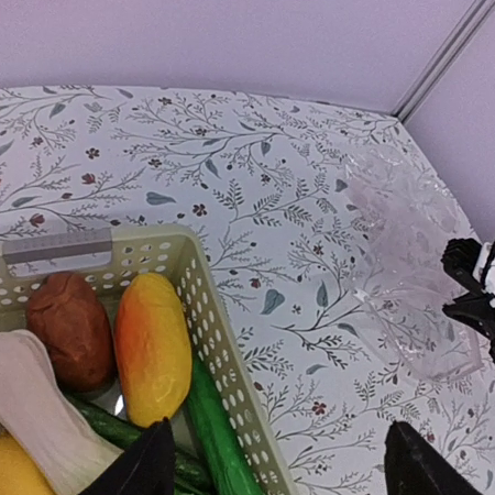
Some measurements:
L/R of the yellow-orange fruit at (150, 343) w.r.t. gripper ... Left
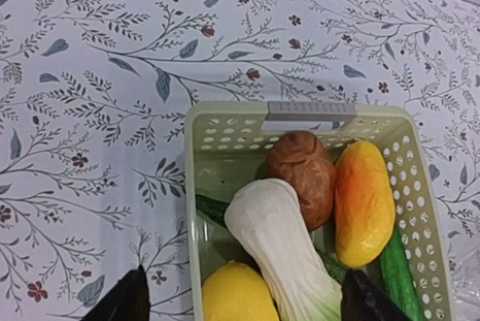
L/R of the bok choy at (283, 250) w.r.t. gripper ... Right
